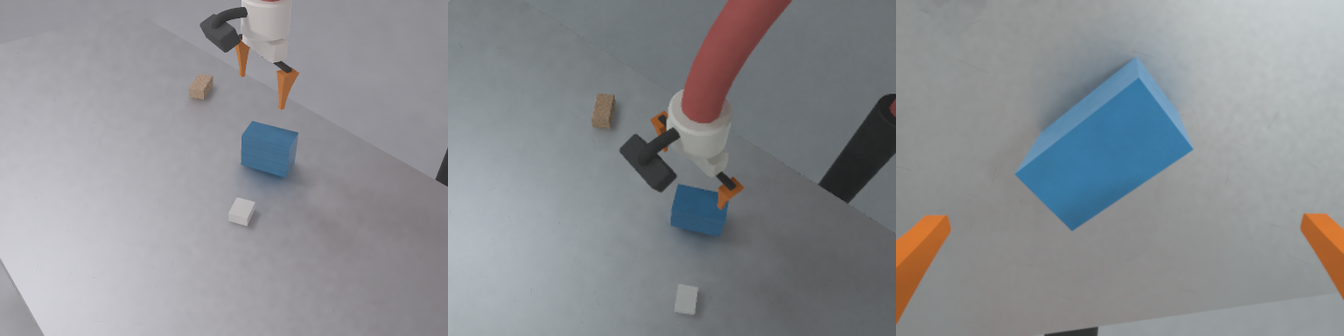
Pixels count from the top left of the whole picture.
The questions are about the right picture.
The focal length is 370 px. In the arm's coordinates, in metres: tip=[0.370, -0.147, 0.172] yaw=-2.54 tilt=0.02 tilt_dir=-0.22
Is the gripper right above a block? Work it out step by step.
Block: pixel (1104, 146)
Spot straight below the gripper: (1126, 134)
Gap right in the image ≈ -0.011 m
Gap up in the image ≈ -0.007 m
Image right, in the arm's axes = (cos(yaw), sin(yaw)) = (cos(-2.54), sin(-2.54)) = (-0.824, -0.566)
Image up, in the arm's axes = (-sin(yaw), cos(yaw)) = (0.566, -0.824)
Move = gap right × image right + gap up × image up = -0.011 × (-0.824, -0.566) + (-0.007) × (0.566, -0.824) = (0.005, 0.012) m
New position = tip + move = (0.370, -0.147) + (0.005, 0.012) = (0.375, -0.135) m
Length of the move = √(0.005² + 0.012²) = 0.013 m
Lined up (within 0.02 m)? 0.013 < 0.02, so yes
